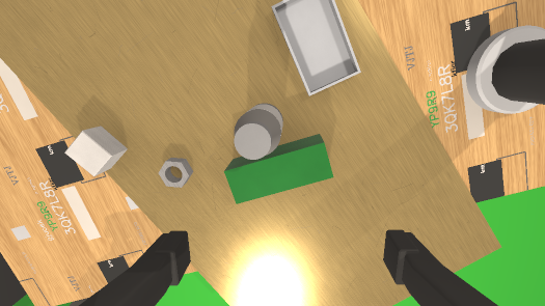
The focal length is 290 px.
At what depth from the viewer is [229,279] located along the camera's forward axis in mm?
407

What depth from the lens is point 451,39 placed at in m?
0.315

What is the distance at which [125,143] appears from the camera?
1.204 ft

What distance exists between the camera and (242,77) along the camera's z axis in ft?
1.111

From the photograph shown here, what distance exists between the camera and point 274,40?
327 millimetres

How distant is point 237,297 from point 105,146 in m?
0.266

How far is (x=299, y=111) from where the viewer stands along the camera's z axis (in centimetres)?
34.4

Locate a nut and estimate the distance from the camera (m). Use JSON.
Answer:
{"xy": [169, 175], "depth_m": 0.366}

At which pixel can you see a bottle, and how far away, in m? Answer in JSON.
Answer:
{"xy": [256, 134], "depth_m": 0.235}

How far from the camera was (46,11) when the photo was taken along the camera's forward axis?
0.335 m

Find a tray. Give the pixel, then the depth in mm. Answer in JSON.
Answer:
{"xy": [317, 37], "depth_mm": 320}

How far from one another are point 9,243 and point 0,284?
0.156 m

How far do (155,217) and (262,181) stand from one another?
0.562ft

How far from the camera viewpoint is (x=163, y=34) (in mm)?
333

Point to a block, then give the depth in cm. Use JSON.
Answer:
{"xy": [279, 169], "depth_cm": 30.9}

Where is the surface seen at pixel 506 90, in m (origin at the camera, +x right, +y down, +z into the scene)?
(0.239, -0.064, 0.289)

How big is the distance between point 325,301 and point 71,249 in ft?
1.189

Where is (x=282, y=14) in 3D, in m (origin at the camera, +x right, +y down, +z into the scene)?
(0.012, -0.148, 0.317)
